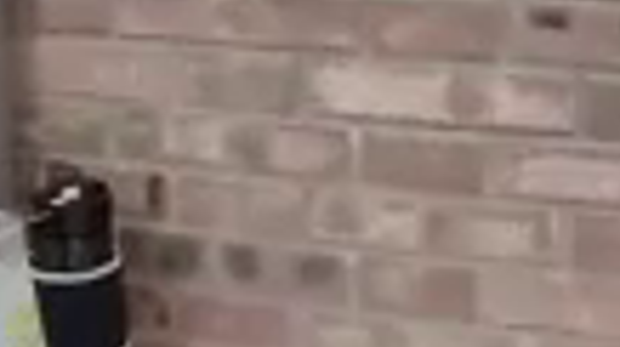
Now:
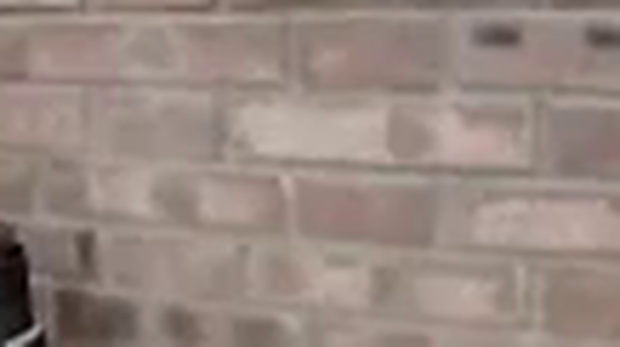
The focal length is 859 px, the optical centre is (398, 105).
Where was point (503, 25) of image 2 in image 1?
[554, 11]
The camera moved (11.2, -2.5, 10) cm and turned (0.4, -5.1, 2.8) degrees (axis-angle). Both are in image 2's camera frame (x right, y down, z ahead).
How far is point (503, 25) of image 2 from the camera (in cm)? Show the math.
In image 1: (554, 11)
Lens distortion: small
With the camera's turn undone = (554, 11) rotated by (-0.4, 5.1, -2.8) degrees = (630, 6)
Shift in x = 630 − 503 = 127 px
Pixels from centre = 630 − 398 = 232 px
Depth = (focal length × move right − pixels from centre × move ahead) / shift = (859 × 11.2 − 232 × 10) / 127 = (9620.8 − 2320) / 127 = 7300.8 / 127 = 57.5 cm
